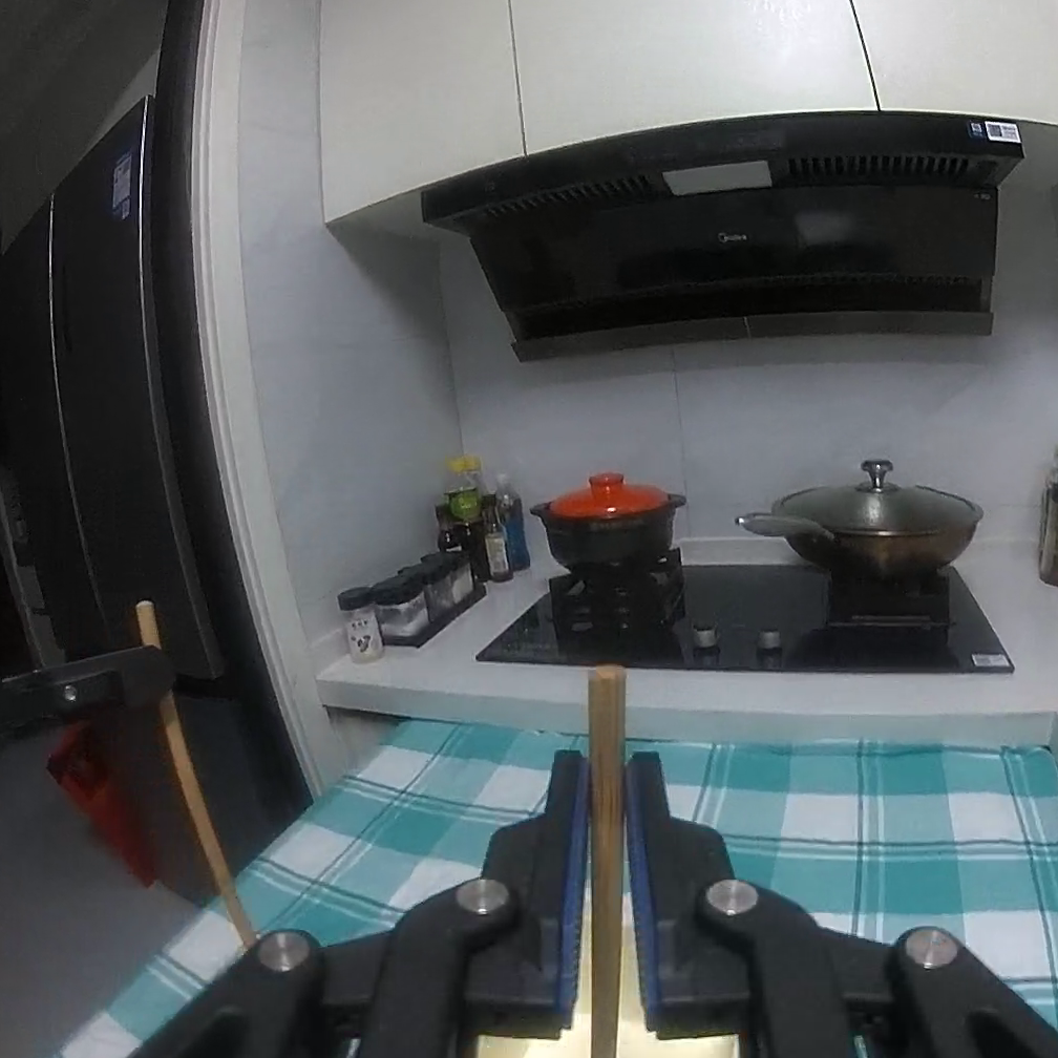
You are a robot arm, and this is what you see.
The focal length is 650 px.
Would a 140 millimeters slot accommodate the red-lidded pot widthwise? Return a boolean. False
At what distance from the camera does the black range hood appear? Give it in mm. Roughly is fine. Somewhere near 853 millimeters.
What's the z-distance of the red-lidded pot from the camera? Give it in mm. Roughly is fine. About 949 millimeters.
